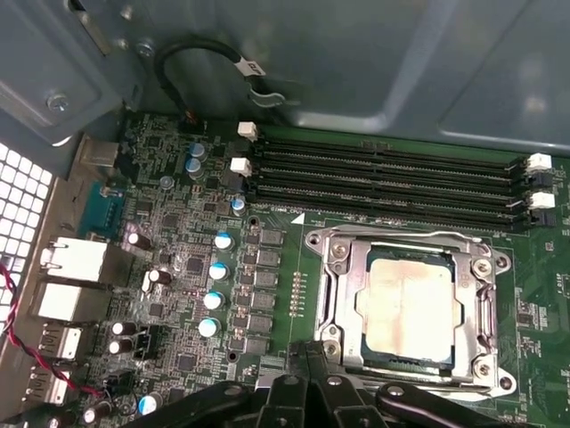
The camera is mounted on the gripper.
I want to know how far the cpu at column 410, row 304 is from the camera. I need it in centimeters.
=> 16.3 cm.
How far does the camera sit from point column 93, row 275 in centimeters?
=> 14.8 cm.
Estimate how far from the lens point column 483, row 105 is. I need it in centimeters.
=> 16.2 cm.
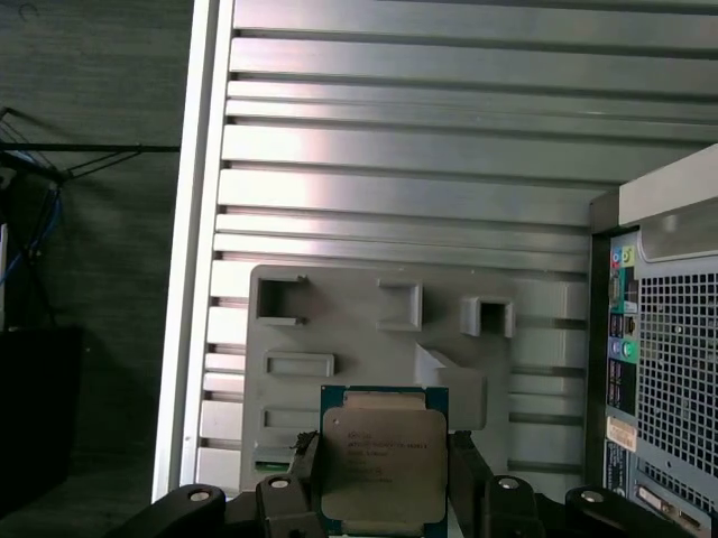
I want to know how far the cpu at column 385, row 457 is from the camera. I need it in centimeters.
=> 15.1 cm.
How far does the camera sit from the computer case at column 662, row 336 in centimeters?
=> 29.1 cm.
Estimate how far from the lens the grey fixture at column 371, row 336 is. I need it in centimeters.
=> 36.8 cm.
